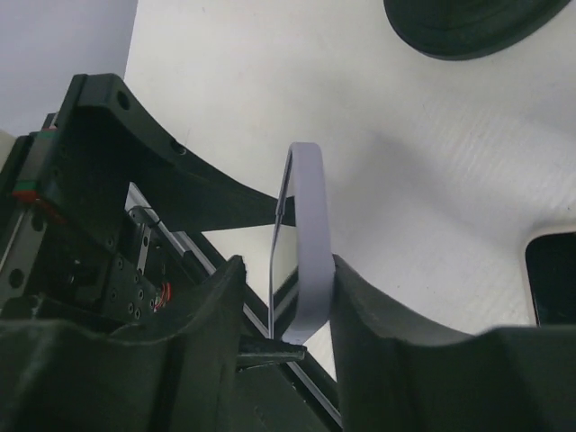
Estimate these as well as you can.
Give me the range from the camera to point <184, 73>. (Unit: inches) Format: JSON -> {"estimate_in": 16.2}
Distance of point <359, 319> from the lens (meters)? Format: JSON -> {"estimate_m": 0.080}
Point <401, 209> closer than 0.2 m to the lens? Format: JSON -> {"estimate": false}
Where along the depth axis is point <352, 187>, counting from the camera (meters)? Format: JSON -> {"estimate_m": 0.261}
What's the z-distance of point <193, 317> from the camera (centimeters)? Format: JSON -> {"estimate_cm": 8.3}
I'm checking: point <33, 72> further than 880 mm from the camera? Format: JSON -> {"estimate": false}
